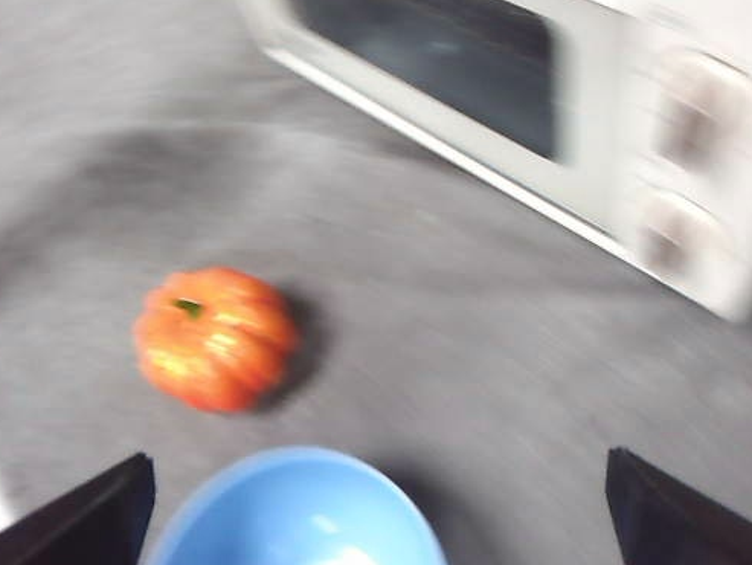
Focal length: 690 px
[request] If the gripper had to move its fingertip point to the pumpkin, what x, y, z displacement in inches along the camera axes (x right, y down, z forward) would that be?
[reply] (-3.5, -0.6, 9.7)
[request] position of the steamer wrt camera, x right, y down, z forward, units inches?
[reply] (2.6, -4.2, 12.9)
